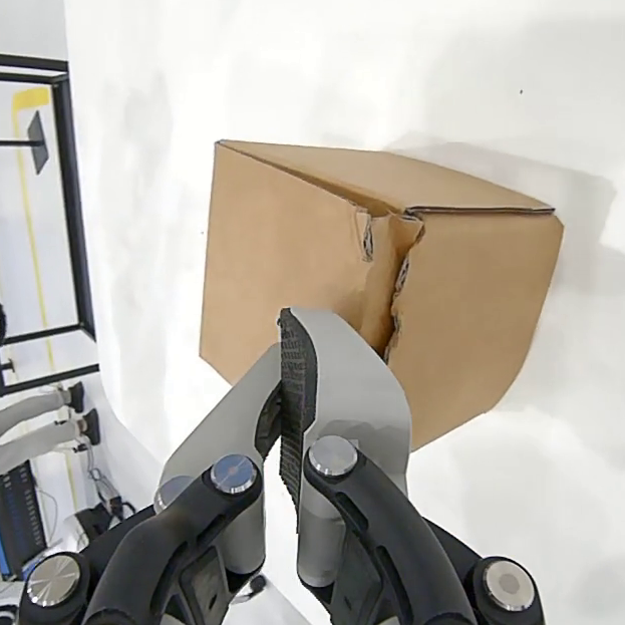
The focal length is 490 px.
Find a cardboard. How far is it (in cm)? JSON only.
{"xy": [436, 263], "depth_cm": 12.6}
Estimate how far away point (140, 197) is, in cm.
39.4
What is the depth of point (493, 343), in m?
0.16
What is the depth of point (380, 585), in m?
0.07
